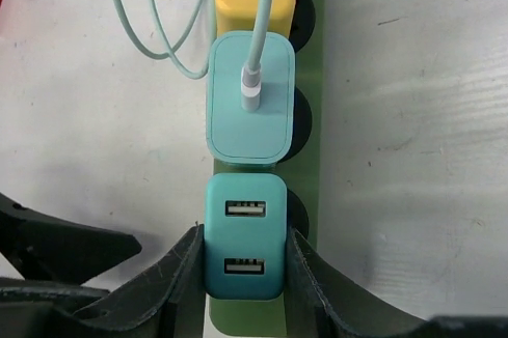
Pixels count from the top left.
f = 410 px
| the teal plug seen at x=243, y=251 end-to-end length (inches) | 1.6 |
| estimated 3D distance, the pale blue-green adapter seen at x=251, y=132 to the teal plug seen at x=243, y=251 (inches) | 1.5 |
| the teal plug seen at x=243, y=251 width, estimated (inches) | 1.0 |
